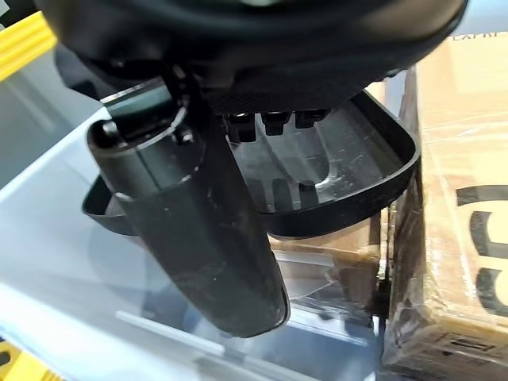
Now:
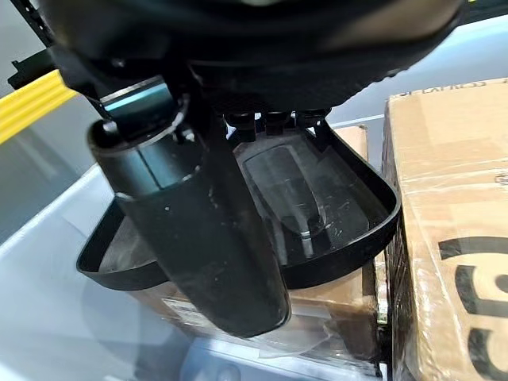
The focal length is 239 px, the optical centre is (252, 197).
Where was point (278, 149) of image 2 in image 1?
hidden
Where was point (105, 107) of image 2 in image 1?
on the gripper
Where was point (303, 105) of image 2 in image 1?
on the gripper
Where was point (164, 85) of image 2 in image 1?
on the gripper
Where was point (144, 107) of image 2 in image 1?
on the gripper
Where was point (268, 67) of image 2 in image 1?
on the gripper
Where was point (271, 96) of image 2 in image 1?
on the gripper
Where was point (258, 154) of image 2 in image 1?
hidden
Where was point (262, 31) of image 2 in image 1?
on the gripper
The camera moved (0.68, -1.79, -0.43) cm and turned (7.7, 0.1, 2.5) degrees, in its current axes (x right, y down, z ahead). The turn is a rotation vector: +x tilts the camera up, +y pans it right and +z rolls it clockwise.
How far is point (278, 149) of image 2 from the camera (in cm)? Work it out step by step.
In image 1: hidden, so can't triangulate
Estimated depth ≈ 26.0 cm
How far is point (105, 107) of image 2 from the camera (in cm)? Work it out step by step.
In image 1: it moves with the camera, so can't triangulate
Estimated depth ≈ 5.1 cm
